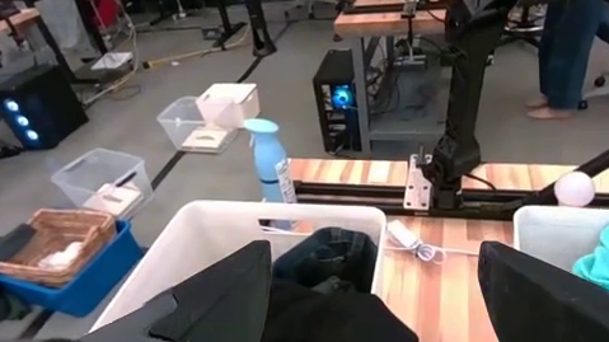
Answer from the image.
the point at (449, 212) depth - 81 cm
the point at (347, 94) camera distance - 235 cm
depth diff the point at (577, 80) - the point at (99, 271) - 48 cm
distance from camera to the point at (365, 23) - 199 cm
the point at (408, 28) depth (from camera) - 194 cm
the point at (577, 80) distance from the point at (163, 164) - 271 cm
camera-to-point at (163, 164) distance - 285 cm
